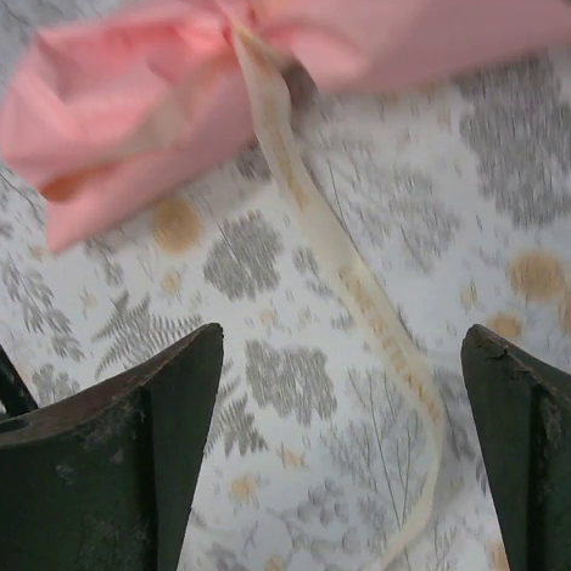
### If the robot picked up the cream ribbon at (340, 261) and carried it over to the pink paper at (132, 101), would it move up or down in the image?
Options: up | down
up

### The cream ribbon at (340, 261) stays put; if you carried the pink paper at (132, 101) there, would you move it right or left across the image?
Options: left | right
right

